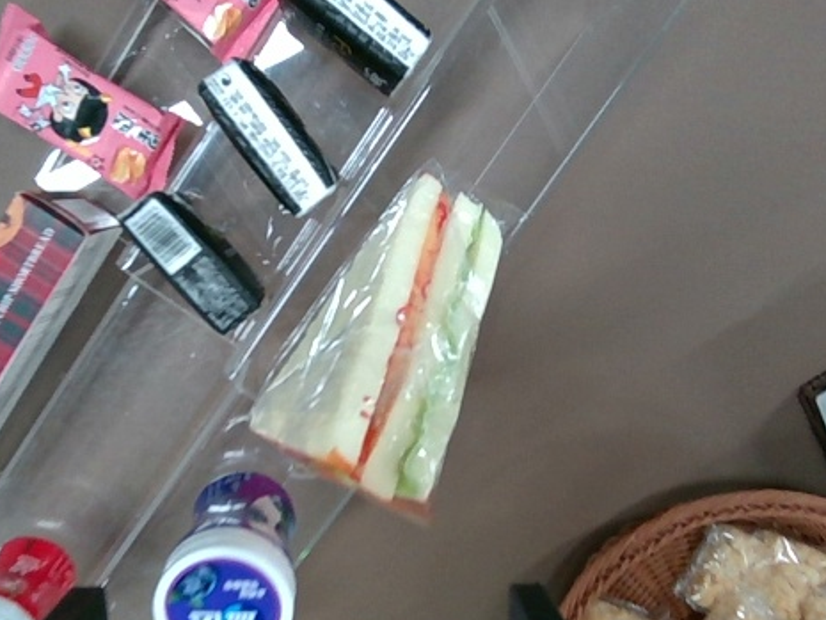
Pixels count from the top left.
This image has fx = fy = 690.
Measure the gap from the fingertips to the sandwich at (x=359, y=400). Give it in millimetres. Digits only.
88
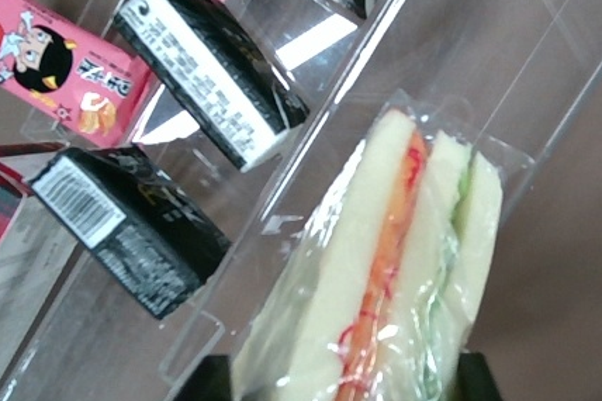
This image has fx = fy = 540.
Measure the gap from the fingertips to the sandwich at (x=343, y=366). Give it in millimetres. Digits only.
27
